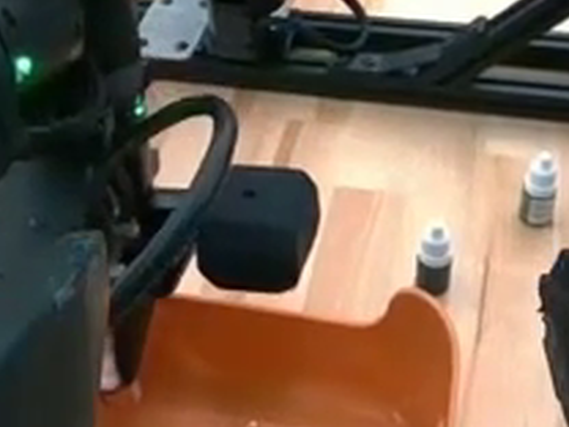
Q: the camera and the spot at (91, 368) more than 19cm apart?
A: Nope
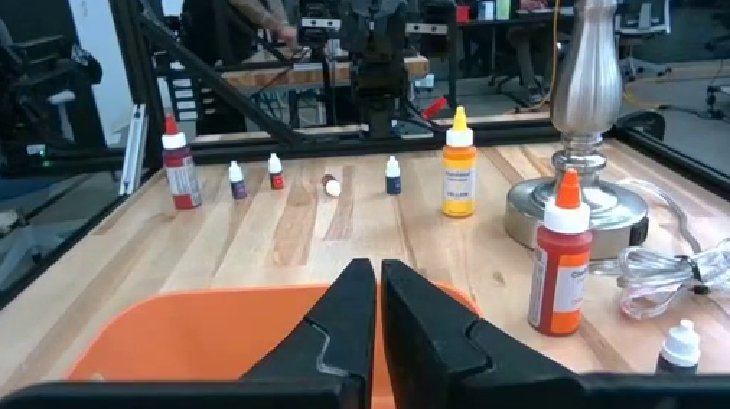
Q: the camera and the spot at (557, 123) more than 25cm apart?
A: Yep
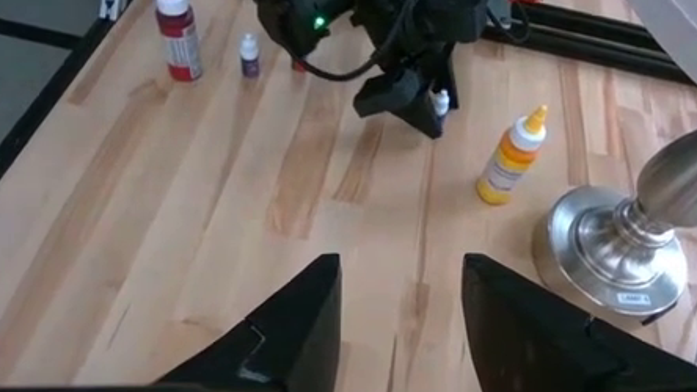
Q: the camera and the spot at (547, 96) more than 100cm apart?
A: Nope
